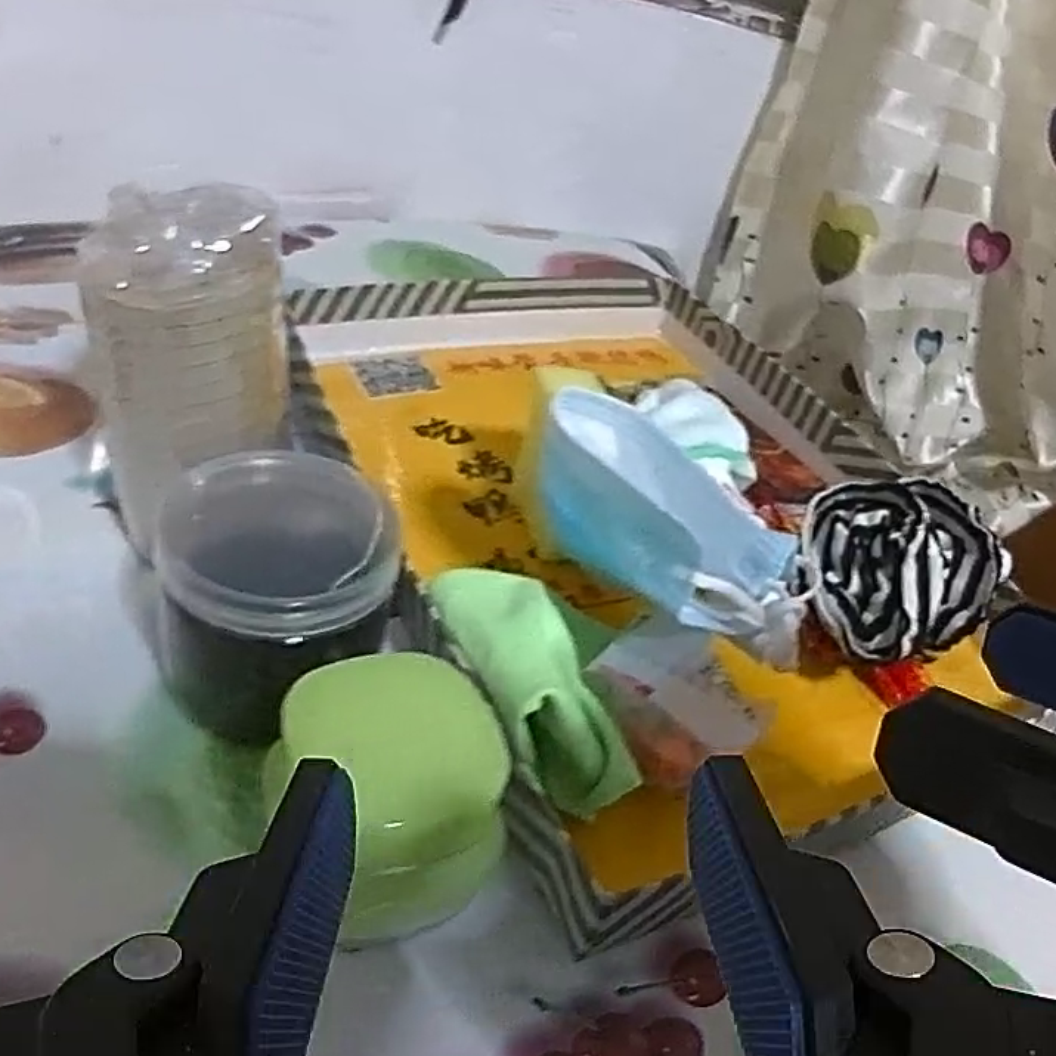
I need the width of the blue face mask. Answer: 4.1 centimeters
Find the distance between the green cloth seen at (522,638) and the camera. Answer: 24.5 centimeters
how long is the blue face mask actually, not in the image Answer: 8.6 centimeters
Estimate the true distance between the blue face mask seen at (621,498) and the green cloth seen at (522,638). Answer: 4.6 centimeters
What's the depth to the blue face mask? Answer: 24.6 centimeters
